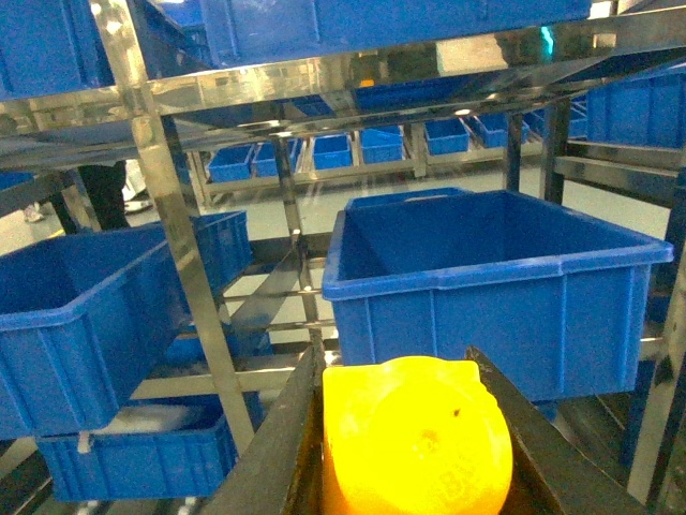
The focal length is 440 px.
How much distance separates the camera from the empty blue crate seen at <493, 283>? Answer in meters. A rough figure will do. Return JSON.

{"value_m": 0.44}

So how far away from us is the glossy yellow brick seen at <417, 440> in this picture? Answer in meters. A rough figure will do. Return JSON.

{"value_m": 0.07}

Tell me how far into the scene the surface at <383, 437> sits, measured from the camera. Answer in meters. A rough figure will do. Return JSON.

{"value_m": 0.07}

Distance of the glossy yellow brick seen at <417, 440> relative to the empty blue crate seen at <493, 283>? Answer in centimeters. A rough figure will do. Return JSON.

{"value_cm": 39}

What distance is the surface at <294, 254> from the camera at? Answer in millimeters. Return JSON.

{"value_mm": 1230}

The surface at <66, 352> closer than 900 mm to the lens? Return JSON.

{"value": true}

